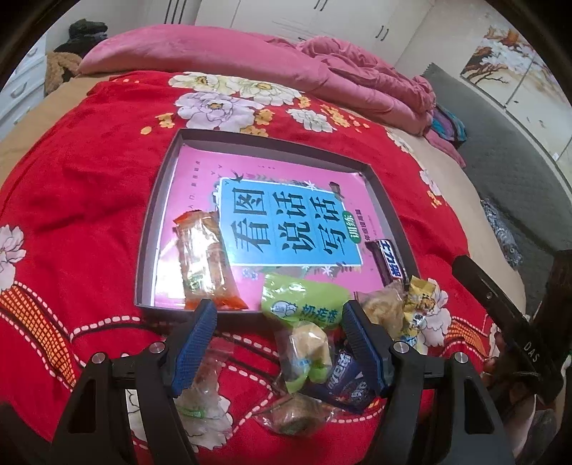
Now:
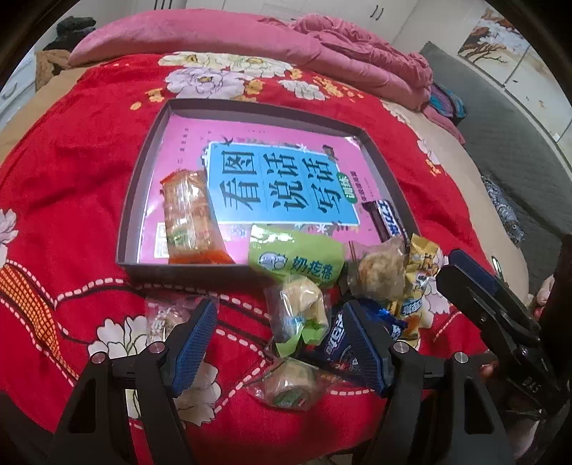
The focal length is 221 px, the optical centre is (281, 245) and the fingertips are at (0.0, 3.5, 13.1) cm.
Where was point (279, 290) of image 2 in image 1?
[289, 335]
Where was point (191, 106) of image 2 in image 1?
[202, 137]
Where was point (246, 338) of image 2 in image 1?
[256, 374]
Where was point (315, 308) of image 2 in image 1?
[321, 352]
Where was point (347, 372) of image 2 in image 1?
[347, 403]
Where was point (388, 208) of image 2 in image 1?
[390, 248]
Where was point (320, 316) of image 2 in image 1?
[325, 358]
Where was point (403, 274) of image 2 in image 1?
[401, 316]
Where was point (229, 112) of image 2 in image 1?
[240, 146]
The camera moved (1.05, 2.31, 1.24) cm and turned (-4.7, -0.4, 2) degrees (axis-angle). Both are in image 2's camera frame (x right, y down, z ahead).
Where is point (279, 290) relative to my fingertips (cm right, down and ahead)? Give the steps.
Match in image 1: (289, 335)
Lens distortion: too large to triangulate
Estimated depth ~ 14.7 cm
Right of the camera = (x - centre x) * depth / focal length = (279 - 281) * 14.7 / 221 = -0.1 cm
Down from the camera = (y - centre y) * depth / focal length = (290 - 245) * 14.7 / 221 = 3.0 cm
From the fingertips = (right, down, depth) - fingertips = (-0.1, 3.0, 14.7) - (0.0, 3.5, 13.1) = (-0.1, -0.5, 1.6) cm
Between the fingers? no
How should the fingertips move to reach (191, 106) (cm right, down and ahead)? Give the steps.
Match in image 1: (202, 137)
Lens distortion: too large to triangulate
Estimated depth ~ 23.2 cm
Right of the camera ~ -11.9 cm
Down from the camera ~ -18.3 cm
From the fingertips = (right, down, depth) - fingertips = (-11.9, -18.3, 23.2) - (0.0, 3.5, 13.1) = (-11.9, -21.8, 10.1) cm
Between the fingers? no
